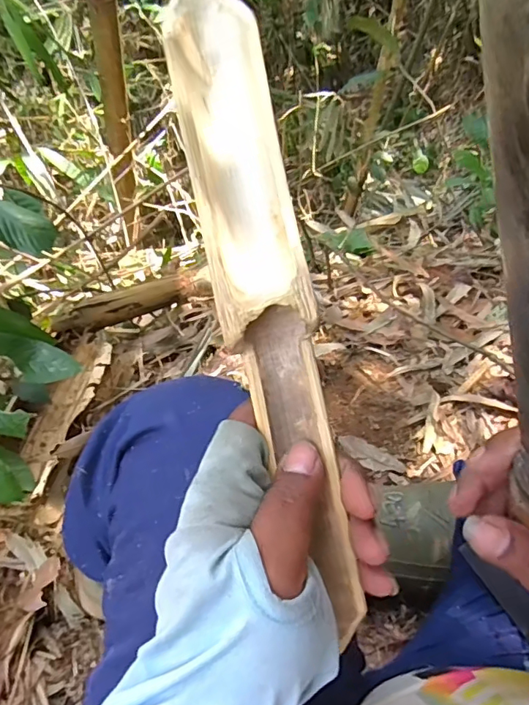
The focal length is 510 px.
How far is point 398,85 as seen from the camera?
2.483m

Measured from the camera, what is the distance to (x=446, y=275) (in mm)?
1114

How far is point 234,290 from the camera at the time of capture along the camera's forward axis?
22.0 centimetres

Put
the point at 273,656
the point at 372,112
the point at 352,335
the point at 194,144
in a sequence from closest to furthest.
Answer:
the point at 273,656 → the point at 194,144 → the point at 352,335 → the point at 372,112

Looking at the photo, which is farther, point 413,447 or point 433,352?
point 433,352

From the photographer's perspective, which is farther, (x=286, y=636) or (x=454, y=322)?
(x=454, y=322)

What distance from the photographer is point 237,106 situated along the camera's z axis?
8.71 inches

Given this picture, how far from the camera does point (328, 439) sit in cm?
22.9

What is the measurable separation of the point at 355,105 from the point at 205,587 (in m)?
2.855

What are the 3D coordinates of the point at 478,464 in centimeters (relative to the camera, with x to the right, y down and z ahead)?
(10.4, 5.5, 24.4)

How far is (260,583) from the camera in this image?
0.180m

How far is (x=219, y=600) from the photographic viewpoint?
18.2cm

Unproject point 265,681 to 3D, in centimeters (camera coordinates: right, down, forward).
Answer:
(0.0, 11.7, 17.8)

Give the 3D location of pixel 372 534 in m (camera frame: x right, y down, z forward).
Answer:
(0.047, 0.080, 0.220)

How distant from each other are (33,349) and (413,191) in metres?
2.064

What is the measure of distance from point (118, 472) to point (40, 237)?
0.470 metres

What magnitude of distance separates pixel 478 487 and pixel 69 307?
870 mm

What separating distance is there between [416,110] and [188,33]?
2.594 metres

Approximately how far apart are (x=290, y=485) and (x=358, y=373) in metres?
0.754

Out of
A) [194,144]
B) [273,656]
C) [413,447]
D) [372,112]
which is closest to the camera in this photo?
[273,656]

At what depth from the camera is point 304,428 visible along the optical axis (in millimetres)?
230

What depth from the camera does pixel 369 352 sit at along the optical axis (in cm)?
98.8

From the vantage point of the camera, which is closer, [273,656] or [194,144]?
[273,656]
